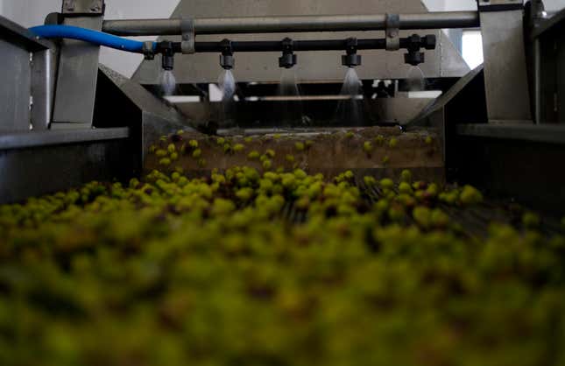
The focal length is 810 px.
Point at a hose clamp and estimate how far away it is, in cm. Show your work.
Location: (187, 35)
Edge pixels: (187, 17), (188, 53)
Span in the image = √((188 − 187)² + (53 − 17)²) = 36 px
Physical span ≈ 8.2 cm
Depth = focal length × physical span / span in the image = 810 × 8.2 / 36 = 184.5 cm
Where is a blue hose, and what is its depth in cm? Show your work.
Location: (88, 37)
Edge pixels: (30, 28), (153, 48)
Span in the image = √((153 − 30)² + (48 − 28)²) = 125 px
Physical span ≈ 27.0 cm
Depth = focal length × physical span / span in the image = 810 × 27.0 / 125 = 175.0 cm
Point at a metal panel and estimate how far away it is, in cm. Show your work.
Location: (505, 66)
Edge pixels: (500, 11), (510, 120)
Span in the image = √((510 − 500)² + (120 − 11)²) = 109 px
Physical span ≈ 22.7 cm
Depth = focal length × physical span / span in the image = 810 × 22.7 / 109 = 168.7 cm
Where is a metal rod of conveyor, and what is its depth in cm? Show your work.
Location: (292, 24)
Edge pixels: (102, 27), (478, 19)
Span in the image = √((478 − 102)² + (27 − 19)²) = 376 px
Physical span ≈ 82.8 cm
Depth = focal length × physical span / span in the image = 810 × 82.8 / 376 = 178.4 cm
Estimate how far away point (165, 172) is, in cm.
174.8
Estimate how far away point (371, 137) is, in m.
1.773
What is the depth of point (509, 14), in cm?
172.5
